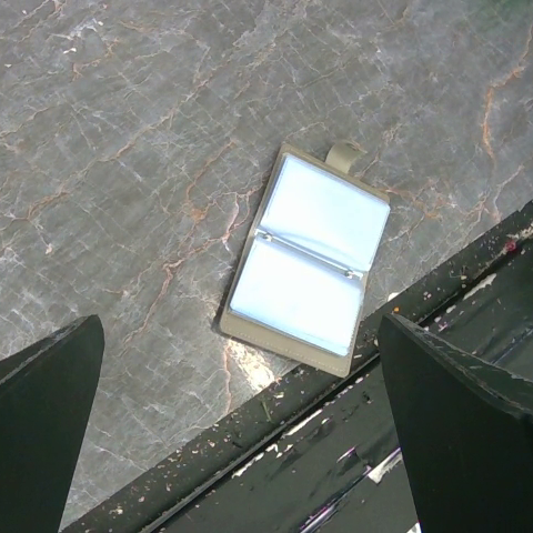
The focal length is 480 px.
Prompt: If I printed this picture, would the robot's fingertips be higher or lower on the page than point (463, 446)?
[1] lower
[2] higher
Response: [2] higher

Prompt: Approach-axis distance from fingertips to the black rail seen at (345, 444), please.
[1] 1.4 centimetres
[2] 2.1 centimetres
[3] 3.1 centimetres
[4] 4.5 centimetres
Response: [4] 4.5 centimetres

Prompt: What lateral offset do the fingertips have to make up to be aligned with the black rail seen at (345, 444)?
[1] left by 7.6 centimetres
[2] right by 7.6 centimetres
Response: [2] right by 7.6 centimetres

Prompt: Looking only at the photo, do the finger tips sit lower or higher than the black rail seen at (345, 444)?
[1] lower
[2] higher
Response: [2] higher

